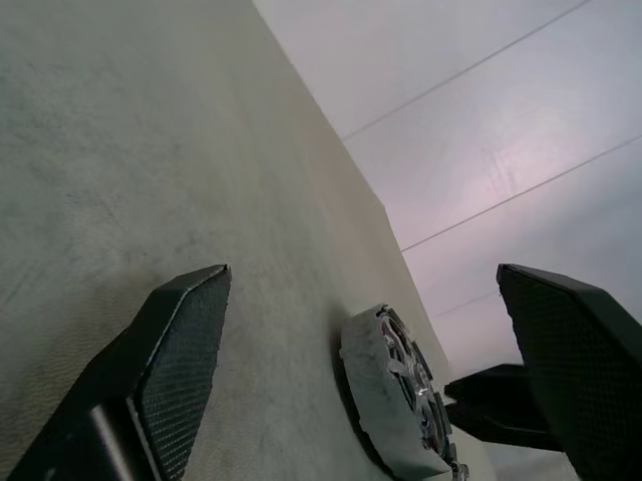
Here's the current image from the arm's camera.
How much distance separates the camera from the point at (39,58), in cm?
11.2 centimetres
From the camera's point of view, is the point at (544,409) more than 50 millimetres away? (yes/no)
yes
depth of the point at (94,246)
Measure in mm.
102 millimetres
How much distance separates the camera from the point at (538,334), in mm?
85 millimetres
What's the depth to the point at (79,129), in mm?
114 millimetres
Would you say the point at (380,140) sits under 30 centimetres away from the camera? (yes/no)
no
